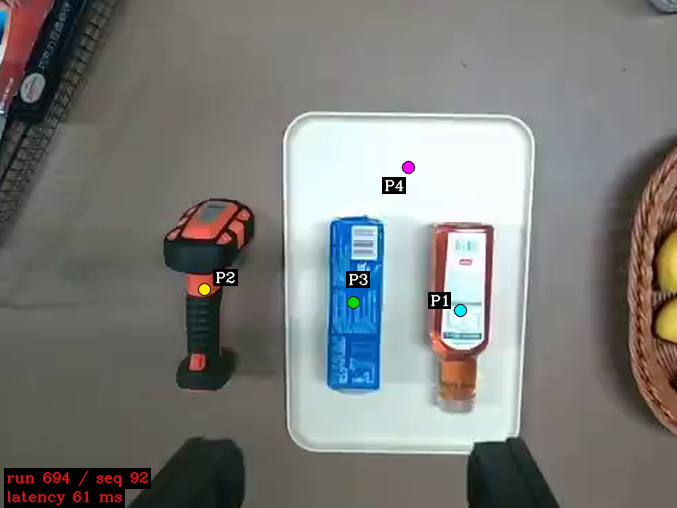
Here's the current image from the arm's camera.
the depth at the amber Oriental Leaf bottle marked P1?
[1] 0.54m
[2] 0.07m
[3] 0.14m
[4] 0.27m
[1] 0.54m
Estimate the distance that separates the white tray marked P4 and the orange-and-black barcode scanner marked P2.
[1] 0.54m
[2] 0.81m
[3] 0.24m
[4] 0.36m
[3] 0.24m
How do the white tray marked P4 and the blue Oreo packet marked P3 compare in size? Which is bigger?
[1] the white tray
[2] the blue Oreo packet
[1] the white tray
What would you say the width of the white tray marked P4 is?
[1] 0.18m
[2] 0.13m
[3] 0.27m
[3] 0.27m
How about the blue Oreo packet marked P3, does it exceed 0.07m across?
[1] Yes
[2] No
[2] No
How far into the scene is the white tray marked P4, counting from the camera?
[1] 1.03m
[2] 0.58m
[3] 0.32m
[2] 0.58m
